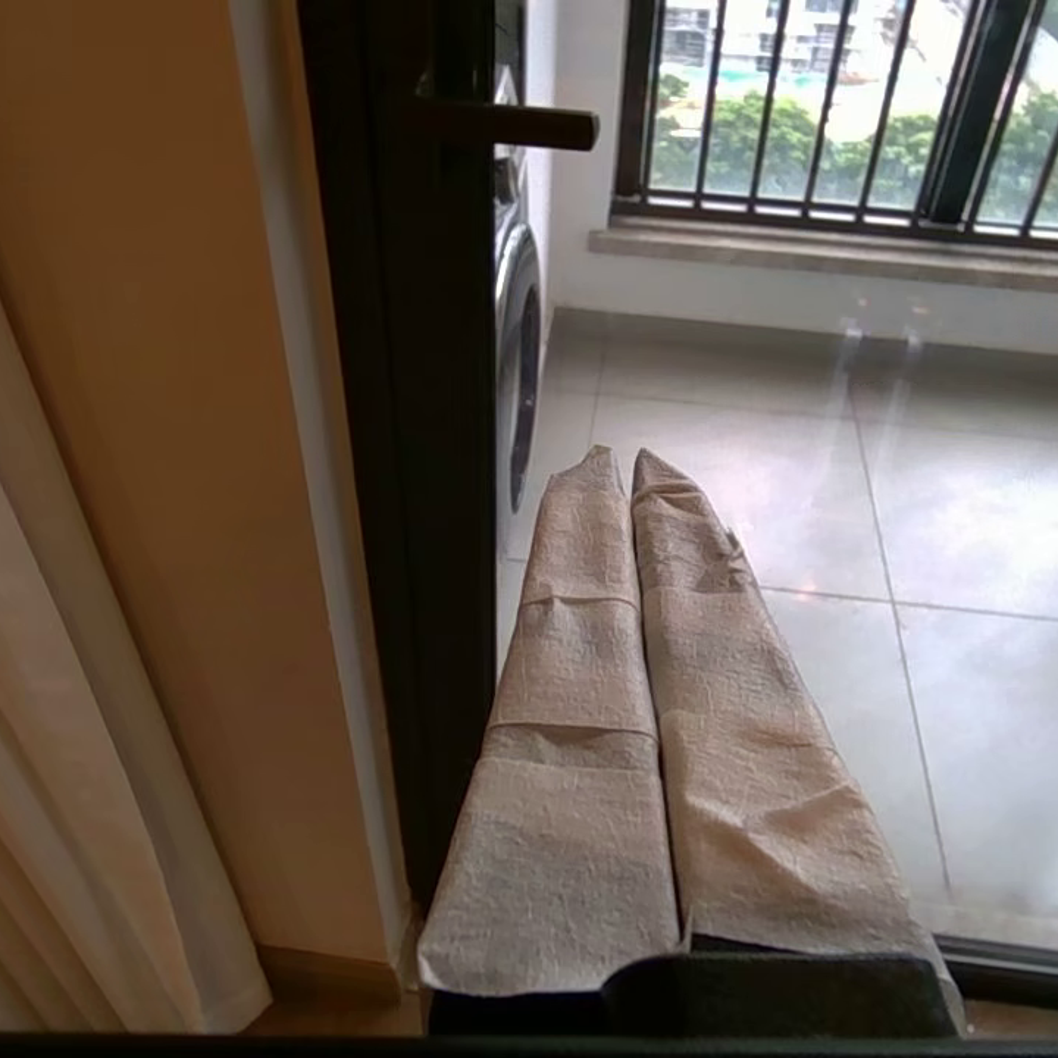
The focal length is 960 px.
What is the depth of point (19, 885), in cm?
78.9
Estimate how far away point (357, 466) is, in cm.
73.2
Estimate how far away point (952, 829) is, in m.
1.357
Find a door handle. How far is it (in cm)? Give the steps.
Pixel: (513, 124)
Endpoints: (406, 117), (598, 132)
Span in the image = √((598 - 406)² + (132 - 117)²) = 193 px
True span ≈ 10.1 cm
Distance from the camera = focal length × true span / span in the image = 960 × 10.1 / 193 = 50.2 cm
